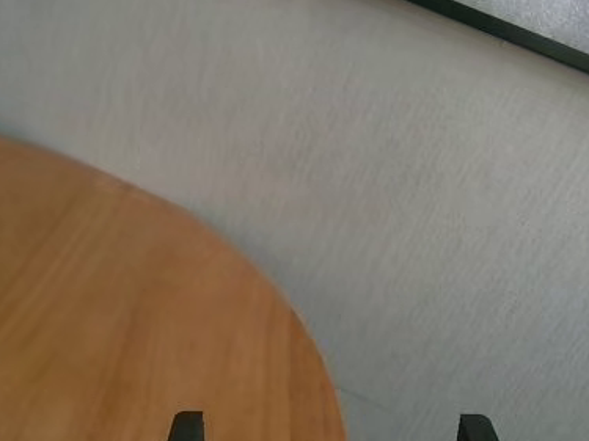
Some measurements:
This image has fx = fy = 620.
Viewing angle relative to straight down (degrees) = 67 deg
